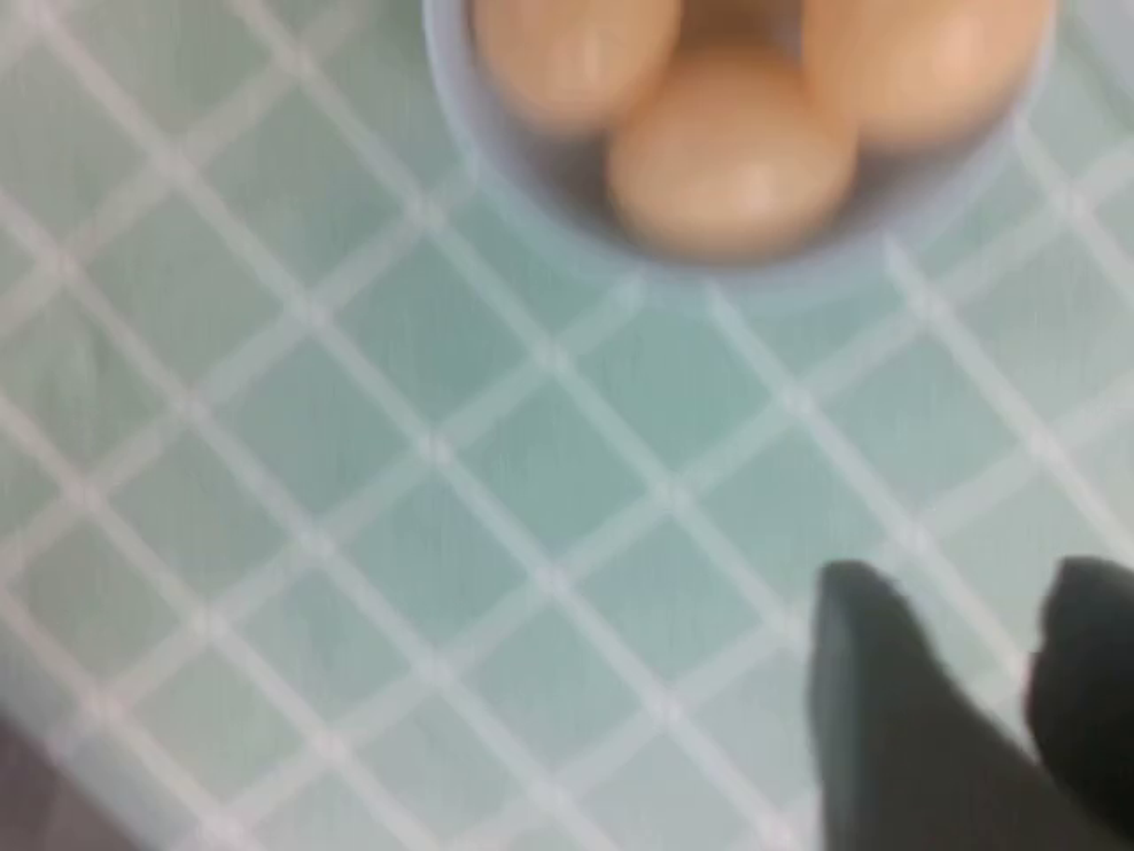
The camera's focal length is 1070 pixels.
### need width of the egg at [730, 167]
4.4 centimetres.

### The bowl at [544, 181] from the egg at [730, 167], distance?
4.0 centimetres.

